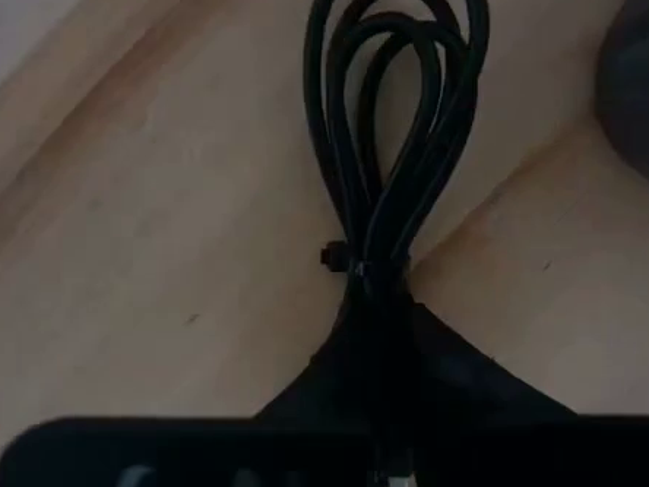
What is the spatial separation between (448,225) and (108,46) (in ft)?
0.250

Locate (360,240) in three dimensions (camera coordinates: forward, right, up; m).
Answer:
(0.091, 0.007, 0.001)

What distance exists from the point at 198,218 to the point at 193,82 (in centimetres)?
2.7

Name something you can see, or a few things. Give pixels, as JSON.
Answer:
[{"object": "black USB-C cable", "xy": [386, 111]}]

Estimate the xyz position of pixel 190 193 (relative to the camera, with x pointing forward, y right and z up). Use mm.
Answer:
(99, -27, 10)

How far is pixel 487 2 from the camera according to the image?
3.68 inches

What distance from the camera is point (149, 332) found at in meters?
0.102

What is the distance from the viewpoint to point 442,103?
0.088 m

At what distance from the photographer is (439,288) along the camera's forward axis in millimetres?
100

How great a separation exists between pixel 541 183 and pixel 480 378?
48 mm

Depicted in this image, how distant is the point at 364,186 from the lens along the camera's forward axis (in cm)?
9.2

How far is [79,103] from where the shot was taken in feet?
0.314

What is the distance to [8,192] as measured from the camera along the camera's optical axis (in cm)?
9.9

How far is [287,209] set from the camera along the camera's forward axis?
9.6 cm

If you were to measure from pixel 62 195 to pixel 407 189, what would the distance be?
0.070 meters
